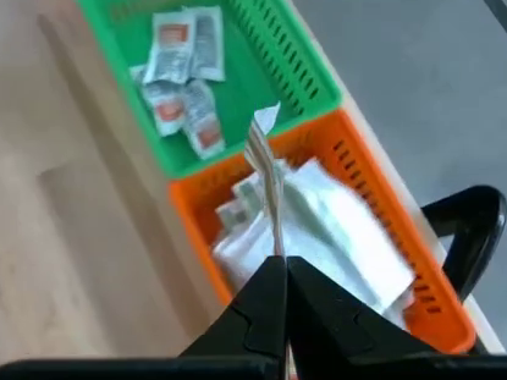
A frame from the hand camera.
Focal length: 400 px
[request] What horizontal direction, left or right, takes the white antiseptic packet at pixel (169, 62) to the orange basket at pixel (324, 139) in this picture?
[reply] right
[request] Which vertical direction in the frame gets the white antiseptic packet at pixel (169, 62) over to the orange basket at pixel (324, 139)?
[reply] down
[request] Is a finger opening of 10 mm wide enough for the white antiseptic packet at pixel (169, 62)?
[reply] nope
